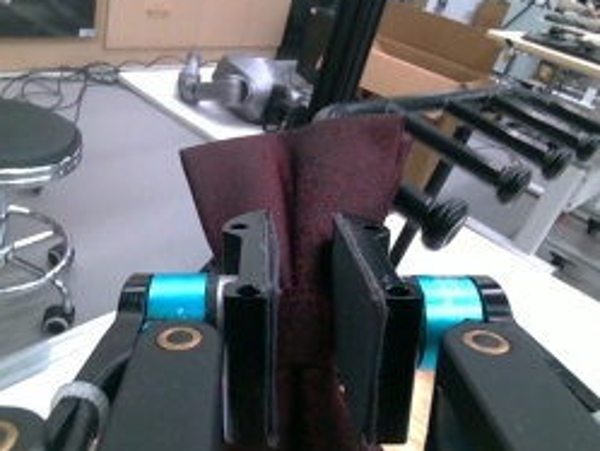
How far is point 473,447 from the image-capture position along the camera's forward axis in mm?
62

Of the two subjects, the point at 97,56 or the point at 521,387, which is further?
the point at 97,56

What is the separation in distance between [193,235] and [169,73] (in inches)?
54.23

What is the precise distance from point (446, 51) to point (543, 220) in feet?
2.326

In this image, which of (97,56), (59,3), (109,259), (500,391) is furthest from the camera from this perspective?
(97,56)

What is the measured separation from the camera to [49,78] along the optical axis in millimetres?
2257

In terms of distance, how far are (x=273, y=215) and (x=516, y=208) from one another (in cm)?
249.5

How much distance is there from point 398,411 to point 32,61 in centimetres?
259.0

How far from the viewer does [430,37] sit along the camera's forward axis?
2041 millimetres

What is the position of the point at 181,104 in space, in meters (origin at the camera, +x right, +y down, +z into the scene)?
(-0.528, -0.535, 2.293)

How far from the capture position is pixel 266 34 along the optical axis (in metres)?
3.281

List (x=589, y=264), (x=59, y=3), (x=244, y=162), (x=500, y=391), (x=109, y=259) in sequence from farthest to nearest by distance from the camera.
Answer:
1. (x=59, y=3)
2. (x=589, y=264)
3. (x=109, y=259)
4. (x=244, y=162)
5. (x=500, y=391)

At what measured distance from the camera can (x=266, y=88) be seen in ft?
7.199

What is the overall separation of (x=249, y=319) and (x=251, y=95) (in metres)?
2.198

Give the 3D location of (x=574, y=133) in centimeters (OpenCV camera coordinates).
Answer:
(11.2, -3.7, 22.6)

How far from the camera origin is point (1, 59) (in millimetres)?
2137

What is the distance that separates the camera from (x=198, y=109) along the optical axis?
2277 millimetres

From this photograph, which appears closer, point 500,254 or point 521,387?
point 521,387

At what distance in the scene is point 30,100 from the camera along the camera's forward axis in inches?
79.30

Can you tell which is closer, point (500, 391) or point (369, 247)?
point (500, 391)

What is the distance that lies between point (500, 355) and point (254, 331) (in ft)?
0.113

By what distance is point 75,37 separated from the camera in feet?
7.736

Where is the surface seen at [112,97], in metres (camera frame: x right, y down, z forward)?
(-0.834, -0.566, 2.254)
